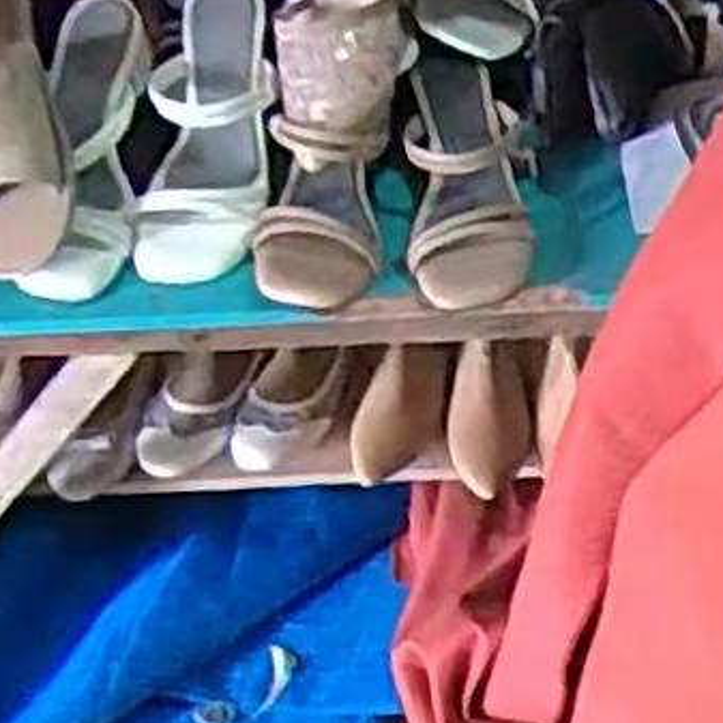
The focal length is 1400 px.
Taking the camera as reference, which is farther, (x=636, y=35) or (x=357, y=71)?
(x=636, y=35)

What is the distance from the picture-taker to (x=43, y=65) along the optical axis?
1.042m

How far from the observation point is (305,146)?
3.158 ft

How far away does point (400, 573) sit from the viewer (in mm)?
1450

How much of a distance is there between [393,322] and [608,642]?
0.325 m

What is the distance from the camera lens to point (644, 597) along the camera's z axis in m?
1.013

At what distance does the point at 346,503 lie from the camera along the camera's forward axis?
1.449 meters

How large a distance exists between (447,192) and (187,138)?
0.180m

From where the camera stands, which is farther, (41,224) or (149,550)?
(149,550)

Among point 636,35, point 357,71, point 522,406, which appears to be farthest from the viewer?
point 522,406

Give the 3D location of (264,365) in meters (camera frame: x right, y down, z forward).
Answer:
(-0.087, 0.005, 1.296)

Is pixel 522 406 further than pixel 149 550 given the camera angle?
No

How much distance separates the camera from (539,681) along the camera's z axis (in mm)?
1279

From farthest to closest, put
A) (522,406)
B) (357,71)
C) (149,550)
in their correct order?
1. (149,550)
2. (522,406)
3. (357,71)

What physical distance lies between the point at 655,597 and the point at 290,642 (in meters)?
0.508

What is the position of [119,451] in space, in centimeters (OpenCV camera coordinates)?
(-21.9, 8.3, 130.6)

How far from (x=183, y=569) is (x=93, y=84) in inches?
22.80

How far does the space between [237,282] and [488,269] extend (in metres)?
0.172

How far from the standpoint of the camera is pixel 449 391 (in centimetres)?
129.6

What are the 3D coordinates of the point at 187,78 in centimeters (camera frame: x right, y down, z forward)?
(-12.0, -19.7, 101.7)

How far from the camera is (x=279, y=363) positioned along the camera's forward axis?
1.289m

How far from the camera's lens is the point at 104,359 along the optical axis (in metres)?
1.010

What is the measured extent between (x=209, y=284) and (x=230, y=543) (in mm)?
518
